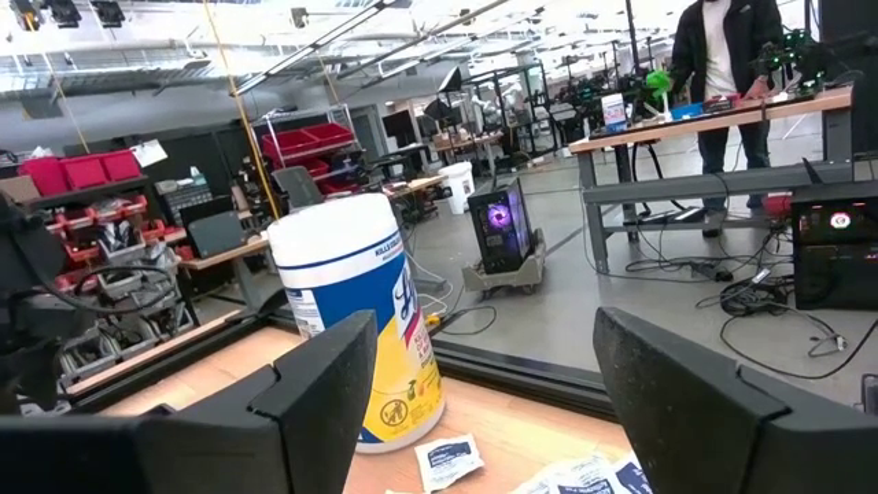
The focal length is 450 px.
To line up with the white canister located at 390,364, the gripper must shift left.
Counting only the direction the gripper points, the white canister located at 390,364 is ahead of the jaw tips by 22 centimetres.
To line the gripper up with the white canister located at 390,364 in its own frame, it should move 5 centimetres left and 17 centimetres down.
